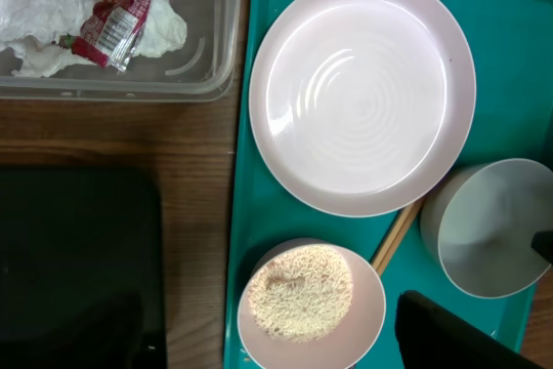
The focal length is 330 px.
1. How do I reposition the tool tip sideways and up or down so it's aimed at the white plate at <363, 82>, in centimetres?
Slide 7.5cm to the right and 2.8cm up.
2. sideways and vertical correction to aim the gripper at the teal tray at <530, 36>, in centimetres?
It needs 22.7cm to the right and 6.3cm up.
3. how far r the fingers from the glossy pale bowl at <497, 203>
In centimetres, please.
Something like 31.0cm.
4. how far ahead along the gripper direction is the teal tray at <530, 36>
In centimetres, please.
Approx. 24.6cm.
5. What is the depth gap between the gripper fingertips and the white plate at <363, 82>, along the approach direction only, in centimetres?
Around 21.2cm to go.
